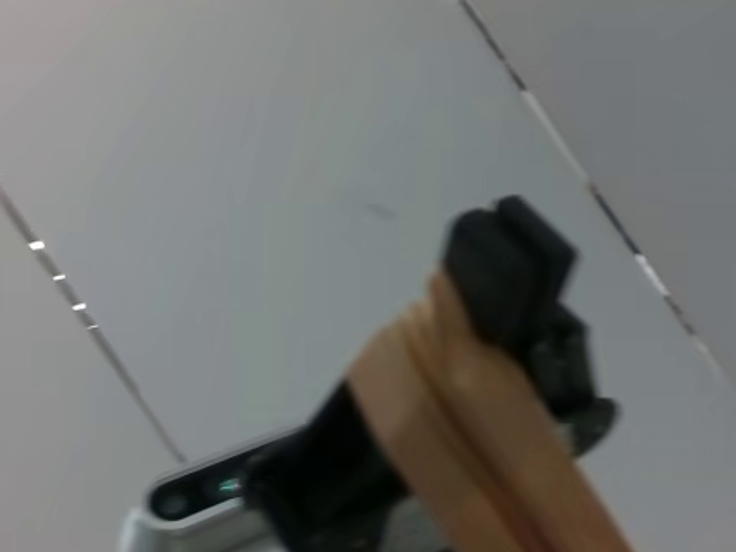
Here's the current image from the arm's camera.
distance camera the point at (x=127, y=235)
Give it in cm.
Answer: 81.3 cm
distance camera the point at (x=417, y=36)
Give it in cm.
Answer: 86.4 cm
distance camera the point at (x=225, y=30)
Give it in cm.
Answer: 84.5 cm
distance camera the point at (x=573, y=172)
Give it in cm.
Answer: 86.6 cm
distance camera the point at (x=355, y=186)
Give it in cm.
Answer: 84.1 cm
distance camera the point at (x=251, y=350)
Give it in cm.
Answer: 81.2 cm
